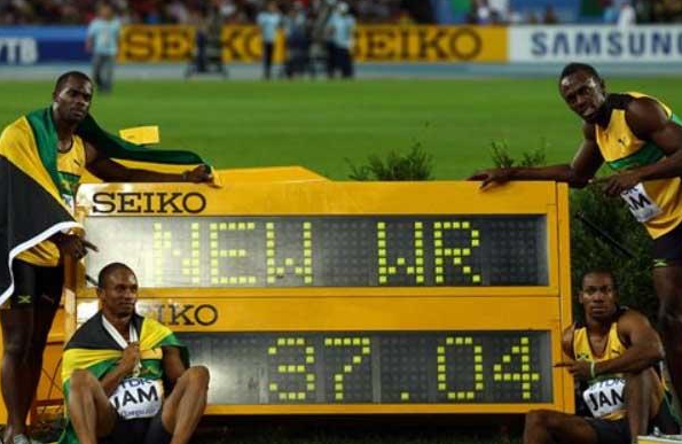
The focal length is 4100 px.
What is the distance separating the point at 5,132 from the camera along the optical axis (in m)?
19.6

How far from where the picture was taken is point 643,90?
77302 mm

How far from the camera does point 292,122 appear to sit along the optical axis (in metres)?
63.5

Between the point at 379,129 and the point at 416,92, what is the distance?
19585 mm

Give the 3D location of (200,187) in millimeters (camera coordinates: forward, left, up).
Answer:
(20158, 692, 169)

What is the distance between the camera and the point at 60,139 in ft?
65.8

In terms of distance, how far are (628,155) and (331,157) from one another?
30.7m

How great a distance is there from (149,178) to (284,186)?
1164 mm

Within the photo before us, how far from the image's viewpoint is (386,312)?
20.0 meters

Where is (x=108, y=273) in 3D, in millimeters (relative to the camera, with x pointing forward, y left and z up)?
(19081, 1081, -240)

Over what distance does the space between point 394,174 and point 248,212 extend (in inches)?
237

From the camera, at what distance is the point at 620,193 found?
63.8 feet

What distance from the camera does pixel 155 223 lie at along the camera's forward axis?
20.1m

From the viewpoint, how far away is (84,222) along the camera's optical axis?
20.1m

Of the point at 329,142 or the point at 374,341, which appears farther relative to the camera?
the point at 329,142

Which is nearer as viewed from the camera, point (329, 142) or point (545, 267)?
point (545, 267)

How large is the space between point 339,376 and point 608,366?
138 centimetres

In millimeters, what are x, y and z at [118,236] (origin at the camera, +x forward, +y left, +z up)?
(20128, 1090, -73)

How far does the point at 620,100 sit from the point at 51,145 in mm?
2748

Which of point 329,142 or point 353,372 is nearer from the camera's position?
point 353,372

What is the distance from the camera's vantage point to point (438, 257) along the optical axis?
20.1m
